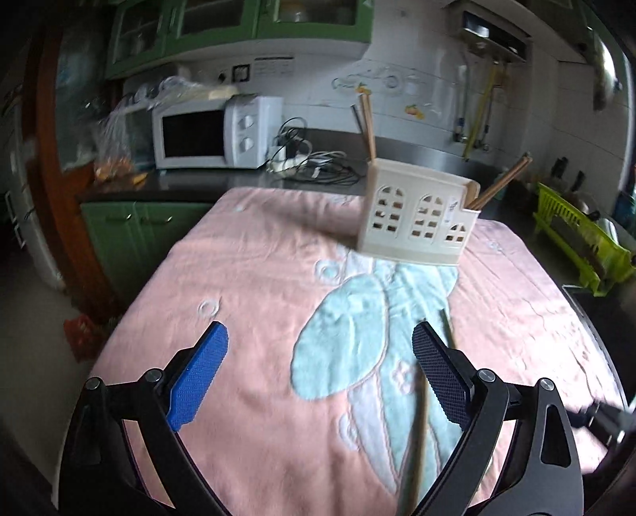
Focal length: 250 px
Q: How far off is the point at (213, 334) from whoever took this picture?
A: Around 98 mm
Q: How far off is the point at (459, 380) from whoever took this picture?
A: Around 66 mm
Q: How far off is the point at (256, 440) from whoever took this picture?
A: Around 153 mm
Q: How far off is the point at (381, 194) from whoever took this picture?
A: Around 327 mm
